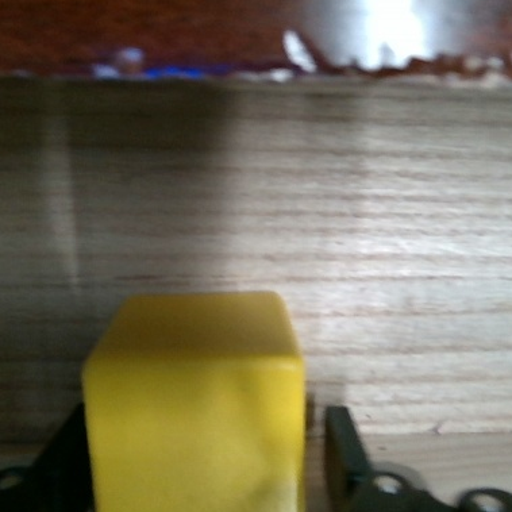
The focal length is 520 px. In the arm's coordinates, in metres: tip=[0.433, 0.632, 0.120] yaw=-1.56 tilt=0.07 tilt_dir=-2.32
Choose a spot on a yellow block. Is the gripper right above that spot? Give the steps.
Yellow block: pixel (196, 447)
Where the gripper would land: (217, 430)
Offset right in the picture: about -0.004 m
Offset up in the picture: about 0.019 m, ignoring height (the point only appears below the landing spot because of the viewpoint)
Picture right, in the arm's axes = (cos(yaw), sin(yaw)) = (cos(-1.56), sin(-1.56)) = (0.011, -1.000)
Picture up, in the arm's axes = (-sin(yaw), cos(yaw)) = (1.000, 0.011)
Move = offset right * picture right + offset up * picture up = -0.004 * (0.011, -1.000) + 0.019 * (1.000, 0.011) = (0.019, 0.004) m
New position = tip + move = (0.433, 0.632) + (0.019, 0.004) = (0.452, 0.636) m
Length of the move = sqrt(0.019^2 + 0.004^2) = 0.019 m
Lined up (within 0.02 m)? 0.019 < 0.02, so yes
